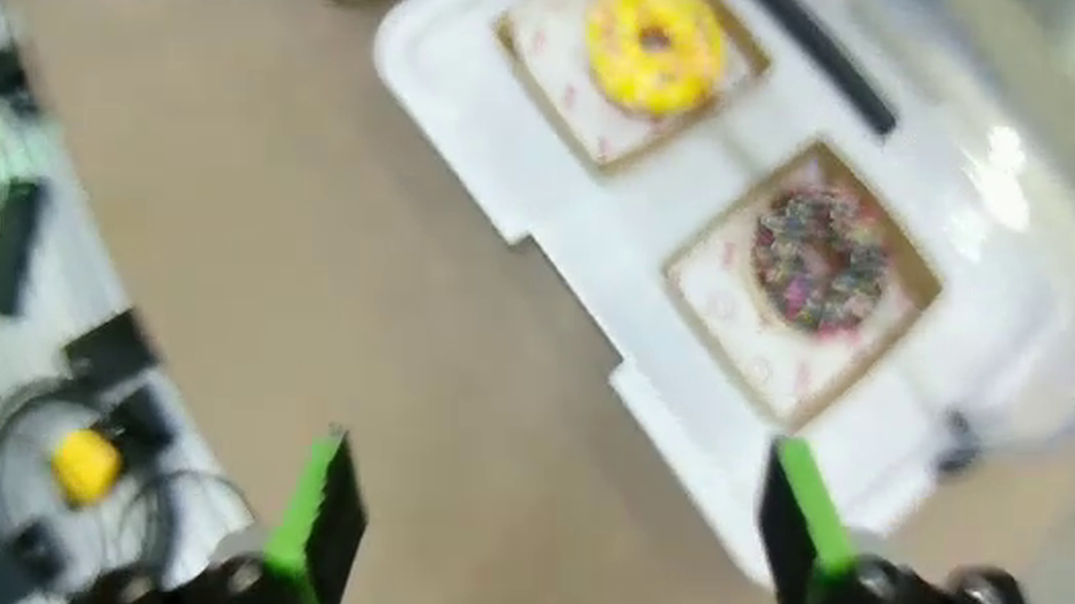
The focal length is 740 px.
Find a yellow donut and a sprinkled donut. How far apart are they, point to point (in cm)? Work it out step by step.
Yellow donut: pixel (653, 33), depth ≈ 46.6 cm
Sprinkled donut: pixel (821, 262), depth ≈ 42.4 cm
Offset across the image ≈ 17.7 cm
Depth offset = 46.6 - 42.4 = 4.2 cm
Total distance = √(offset across the image² + depth offset²) = √(17.7² + 4.2²) = 18.2 cm
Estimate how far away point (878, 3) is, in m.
0.306
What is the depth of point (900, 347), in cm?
44.4
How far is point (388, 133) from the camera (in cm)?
49.5
